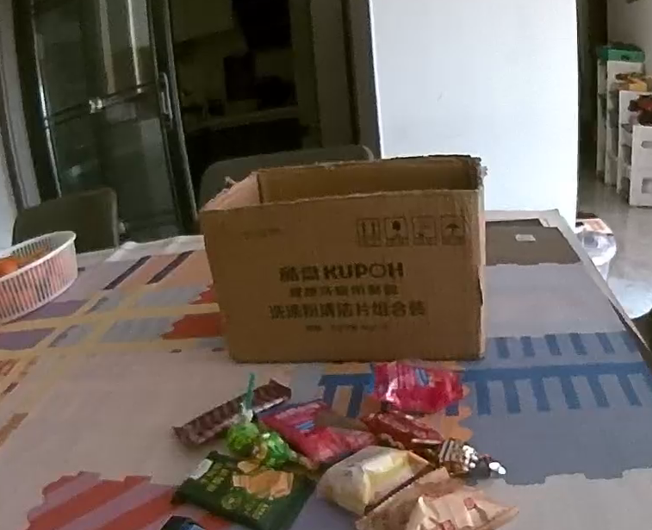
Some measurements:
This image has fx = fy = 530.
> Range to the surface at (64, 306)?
75.5 cm
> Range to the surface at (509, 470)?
30.6 cm
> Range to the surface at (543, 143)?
148.7 cm
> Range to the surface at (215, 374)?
48.5 cm
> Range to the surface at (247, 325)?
47.2 cm
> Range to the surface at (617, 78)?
351.7 cm
